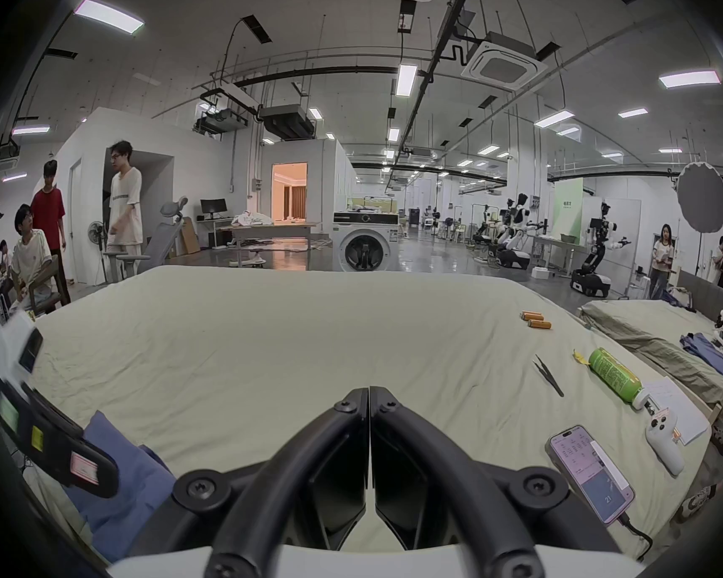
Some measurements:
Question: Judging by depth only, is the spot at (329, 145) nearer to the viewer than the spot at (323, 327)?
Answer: Nope.

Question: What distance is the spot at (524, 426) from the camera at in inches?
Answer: 10.1

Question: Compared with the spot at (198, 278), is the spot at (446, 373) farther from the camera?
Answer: Nope.

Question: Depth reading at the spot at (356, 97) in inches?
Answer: 253.0

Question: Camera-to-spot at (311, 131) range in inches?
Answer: 232.0

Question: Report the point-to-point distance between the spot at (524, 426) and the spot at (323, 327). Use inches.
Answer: 18.1

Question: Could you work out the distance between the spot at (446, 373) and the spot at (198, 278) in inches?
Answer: 41.3

